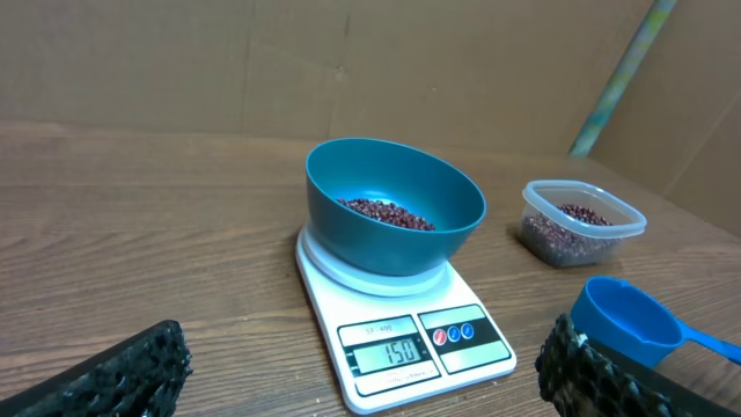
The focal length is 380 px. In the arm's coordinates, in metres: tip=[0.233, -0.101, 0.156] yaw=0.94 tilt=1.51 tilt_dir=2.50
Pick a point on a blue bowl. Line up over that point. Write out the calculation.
Blue bowl: at (359, 167)
Where the gripper would land: below the picture
Gap right in the picture ≈ 0.007 m
Gap up in the picture ≈ 0.314 m
Picture right, in the arm's axes = (cos(yaw), sin(yaw)) = (cos(0.94), sin(0.94)) = (0.590, 0.808)
Picture up, in the arm's axes = (-sin(yaw), cos(yaw)) = (-0.808, 0.590)
Move = gap right × picture right + gap up × picture up = 0.007 × (0.590, 0.808) + 0.314 × (-0.808, 0.590) = (-0.250, 0.191) m
New position = tip + move = (0.233, -0.101) + (-0.250, 0.191) = (-0.017, 0.090) m
Length of the move = √((-0.250)² + 0.191²) = 0.315 m
Lined up before moving (within 0.02 m)? 0.315 ≥ 0.02, so no
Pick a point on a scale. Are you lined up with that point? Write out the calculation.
Scale: at (418, 345)
Where the gripper would land: below the picture
Gap right in the picture ≈ 0.077 m
Gap up in the picture ≈ 0.139 m
Picture right, in the arm's axes = (cos(yaw), sin(yaw)) = (cos(0.94), sin(0.94)) = (0.590, 0.808)
Picture up, in the arm's axes = (-sin(yaw), cos(yaw)) = (-0.808, 0.590)
Move = gap right × picture right + gap up × picture up = 0.077 × (0.590, 0.808) + 0.139 × (-0.808, 0.590) = (-0.067, 0.144) m
New position = tip + move = (0.233, -0.101) + (-0.067, 0.144) = (0.166, 0.043) m
Length of the move = √((-0.067)² + 0.144²) = 0.159 m
Lined up (within 0.02 m)? 0.159 ≥ 0.02, so no
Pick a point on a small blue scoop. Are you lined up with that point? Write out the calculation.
Small blue scoop: at (629, 316)
Where the gripper would land: below the picture
Gap right in the picture ≈ 0.314 m
Gap up in the picture ≈ 0.219 m
Picture right, in the arm's axes = (cos(yaw), sin(yaw)) = (cos(0.94), sin(0.94)) = (0.590, 0.808)
Picture up, in the arm's axes = (-sin(yaw), cos(yaw)) = (-0.808, 0.590)
Move = gap right × picture right + gap up × picture up = 0.314 × (0.590, 0.808) + 0.219 × (-0.808, 0.590) = (0.008, 0.383) m
New position = tip + move = (0.233, -0.101) + (0.008, 0.383) = (0.241, 0.282) m
Length of the move = √(0.008² + 0.383²) = 0.383 m
Lined up (within 0.02 m)? 0.383 ≥ 0.02, so no
